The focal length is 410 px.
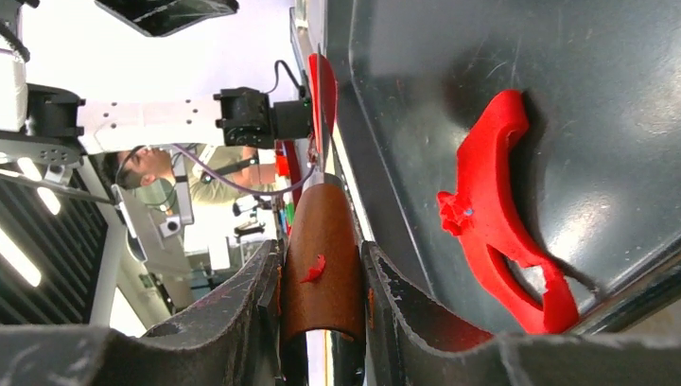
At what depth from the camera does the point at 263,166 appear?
1.254 m

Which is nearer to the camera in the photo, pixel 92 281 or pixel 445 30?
pixel 445 30

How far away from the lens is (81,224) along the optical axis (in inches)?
160.59

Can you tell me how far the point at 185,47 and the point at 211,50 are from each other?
52 millimetres

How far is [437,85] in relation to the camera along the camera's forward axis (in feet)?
0.737

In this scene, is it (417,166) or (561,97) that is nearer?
(561,97)

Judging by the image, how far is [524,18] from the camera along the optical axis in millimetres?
148

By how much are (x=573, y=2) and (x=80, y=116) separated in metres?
0.604

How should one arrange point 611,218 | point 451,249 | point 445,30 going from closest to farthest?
1. point 611,218
2. point 445,30
3. point 451,249

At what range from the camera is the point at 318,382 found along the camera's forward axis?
100 millimetres

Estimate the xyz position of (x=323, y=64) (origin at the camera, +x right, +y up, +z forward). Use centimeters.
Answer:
(-1.0, 7.3, 23.3)

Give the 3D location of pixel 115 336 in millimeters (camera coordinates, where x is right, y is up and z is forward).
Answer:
(-19, -12, 34)

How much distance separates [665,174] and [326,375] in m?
0.099

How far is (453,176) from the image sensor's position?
21.9 centimetres

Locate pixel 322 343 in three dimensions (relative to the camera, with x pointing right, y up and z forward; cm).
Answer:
(-0.5, -3.8, 10.4)

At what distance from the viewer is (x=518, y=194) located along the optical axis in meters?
0.165

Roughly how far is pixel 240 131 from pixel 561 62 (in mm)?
526

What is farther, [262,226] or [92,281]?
[92,281]

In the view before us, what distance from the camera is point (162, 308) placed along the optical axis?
4658mm

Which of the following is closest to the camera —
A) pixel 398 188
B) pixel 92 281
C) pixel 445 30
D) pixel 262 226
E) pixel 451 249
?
pixel 445 30

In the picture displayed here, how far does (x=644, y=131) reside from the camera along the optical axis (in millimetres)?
108

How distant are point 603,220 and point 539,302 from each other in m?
0.048

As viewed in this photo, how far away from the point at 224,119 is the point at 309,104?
0.441 ft
